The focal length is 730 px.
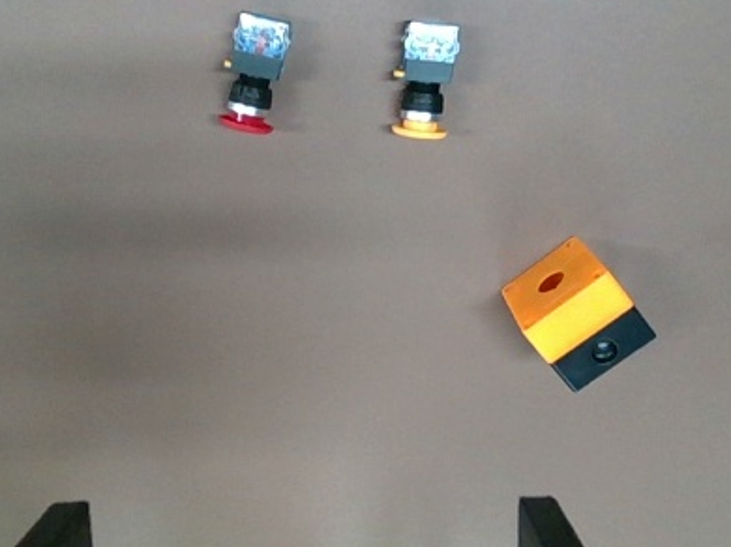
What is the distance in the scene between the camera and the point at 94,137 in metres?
0.511

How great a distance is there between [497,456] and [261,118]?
0.348 metres

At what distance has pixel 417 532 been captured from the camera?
0.657 m

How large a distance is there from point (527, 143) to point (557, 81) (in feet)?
0.156

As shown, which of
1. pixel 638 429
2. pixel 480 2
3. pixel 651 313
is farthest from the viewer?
pixel 638 429

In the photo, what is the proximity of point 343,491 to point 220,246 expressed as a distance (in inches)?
9.70

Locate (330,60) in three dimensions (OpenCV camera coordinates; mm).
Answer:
(-24, -148, 497)

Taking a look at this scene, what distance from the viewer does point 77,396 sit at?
0.590 meters

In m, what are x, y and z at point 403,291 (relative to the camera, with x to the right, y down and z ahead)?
(0.030, 0.013, 0.566)

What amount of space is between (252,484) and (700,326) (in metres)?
0.395

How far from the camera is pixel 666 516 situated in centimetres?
66.0

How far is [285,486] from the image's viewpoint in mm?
632

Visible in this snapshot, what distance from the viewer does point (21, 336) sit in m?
0.568

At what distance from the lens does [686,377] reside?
1.988ft

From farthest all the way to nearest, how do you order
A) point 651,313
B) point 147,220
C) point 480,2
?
point 651,313
point 147,220
point 480,2

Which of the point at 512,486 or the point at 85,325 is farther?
the point at 512,486

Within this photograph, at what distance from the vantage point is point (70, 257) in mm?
545

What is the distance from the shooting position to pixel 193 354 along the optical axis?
1.905 feet

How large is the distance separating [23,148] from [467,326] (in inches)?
14.13

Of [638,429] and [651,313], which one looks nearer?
[651,313]

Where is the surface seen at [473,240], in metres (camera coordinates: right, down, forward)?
(0.081, -0.025, 0.552)

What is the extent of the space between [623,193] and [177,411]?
1.288 feet

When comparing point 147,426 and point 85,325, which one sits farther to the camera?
point 147,426
